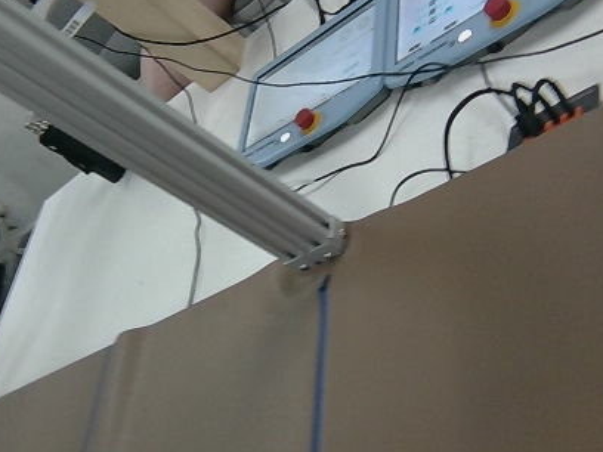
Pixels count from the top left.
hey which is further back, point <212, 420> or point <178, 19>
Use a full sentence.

Of point <212, 420> and point <178, 19>, the one with the larger depth is point <178, 19>.

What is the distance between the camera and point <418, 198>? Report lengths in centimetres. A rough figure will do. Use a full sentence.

Along the camera's viewing axis, point <418, 198> is 62 centimeters out.

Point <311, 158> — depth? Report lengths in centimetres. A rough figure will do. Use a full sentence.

From where the picture was taken, point <311, 158> is about 98 centimeters away.

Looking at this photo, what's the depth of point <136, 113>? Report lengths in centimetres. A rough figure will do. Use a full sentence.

Relative to the camera, point <136, 113> sits at a depth of 51 centimeters.

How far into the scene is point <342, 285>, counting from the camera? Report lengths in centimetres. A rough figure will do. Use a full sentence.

The camera sees point <342, 285> at a depth of 64 centimeters.

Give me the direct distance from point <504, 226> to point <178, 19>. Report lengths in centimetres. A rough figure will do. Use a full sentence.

Measured point to point, point <504, 226> and point <178, 19> are 89 centimeters apart.

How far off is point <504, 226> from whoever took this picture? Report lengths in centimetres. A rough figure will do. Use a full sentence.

Looking through the camera, point <504, 226> is about 53 centimeters away.

